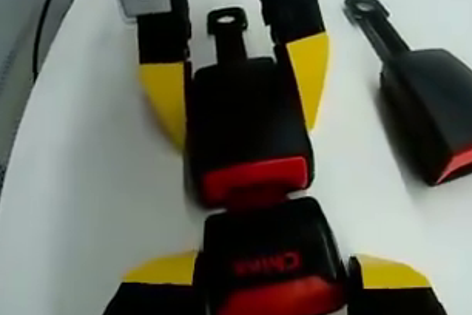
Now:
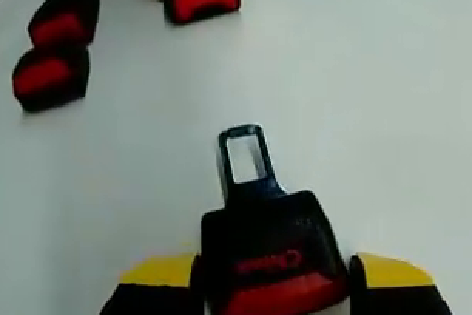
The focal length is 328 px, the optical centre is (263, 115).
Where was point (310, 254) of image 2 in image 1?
on the gripper
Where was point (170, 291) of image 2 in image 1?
on the gripper
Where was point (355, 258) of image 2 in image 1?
on the gripper
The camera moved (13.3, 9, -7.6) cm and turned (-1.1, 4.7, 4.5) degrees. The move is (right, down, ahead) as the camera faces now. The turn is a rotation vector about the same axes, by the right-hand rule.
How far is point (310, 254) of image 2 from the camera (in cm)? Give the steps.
In image 1: it moves with the camera, so can't triangulate
Depth by eye ≈ 10.3 cm
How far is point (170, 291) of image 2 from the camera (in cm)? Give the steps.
In image 1: it moves with the camera, so can't triangulate
Depth by eye ≈ 7.8 cm
